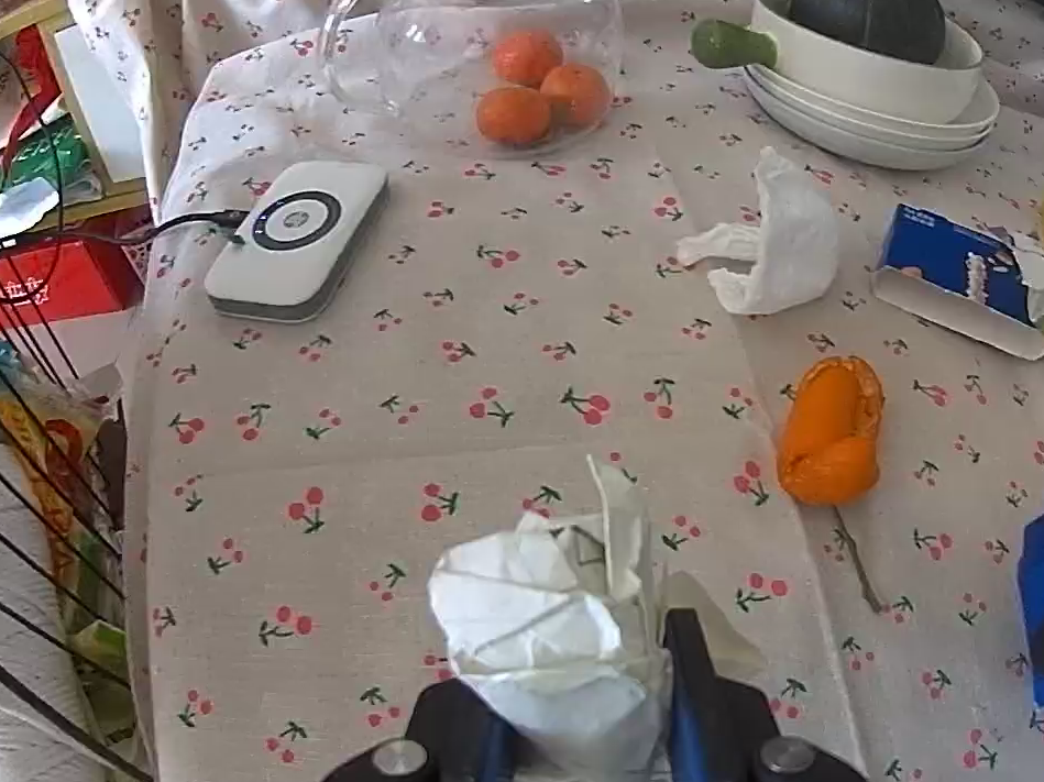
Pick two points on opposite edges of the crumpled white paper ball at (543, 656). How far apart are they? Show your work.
Actual size ≈ 3.0 cm
Opposite edges: (451, 670), (660, 639)
Size in the image = sqrt((660 - 451)^2 + (670 - 639)^2) = 211 px
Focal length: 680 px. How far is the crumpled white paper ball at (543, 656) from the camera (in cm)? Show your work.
Distance from the camera = focal length * actual size / size in the image = 680 * 3.0 / 211 = 9.7 cm
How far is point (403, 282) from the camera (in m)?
0.271
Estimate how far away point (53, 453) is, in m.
0.238
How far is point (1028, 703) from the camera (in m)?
0.199
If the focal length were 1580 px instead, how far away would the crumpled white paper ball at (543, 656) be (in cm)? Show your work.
Distance from the camera = focal length * actual size / size in the image = 1580 * 3.0 / 211 = 22.5 cm
